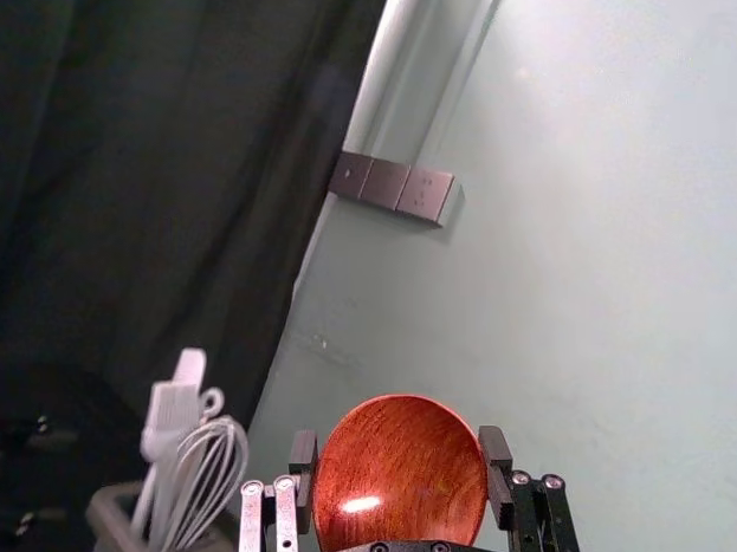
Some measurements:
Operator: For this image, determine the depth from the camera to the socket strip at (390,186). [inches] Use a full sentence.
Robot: The z-distance from the camera to the socket strip at (390,186) is 34.1 in.
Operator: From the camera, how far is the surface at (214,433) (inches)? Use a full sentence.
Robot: In this image, the depth of the surface at (214,433) is roughly 11.6 in.
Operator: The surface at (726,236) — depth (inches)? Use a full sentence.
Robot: The surface at (726,236) appears at a camera distance of 24.3 in.
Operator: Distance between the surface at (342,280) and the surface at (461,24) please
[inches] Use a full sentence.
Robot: The actual distance between the surface at (342,280) and the surface at (461,24) is close to 21.5 in.
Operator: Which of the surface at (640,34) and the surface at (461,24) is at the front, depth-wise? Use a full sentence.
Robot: In this photo, of the surface at (640,34) and the surface at (461,24), the one closer to the camera is the surface at (640,34).
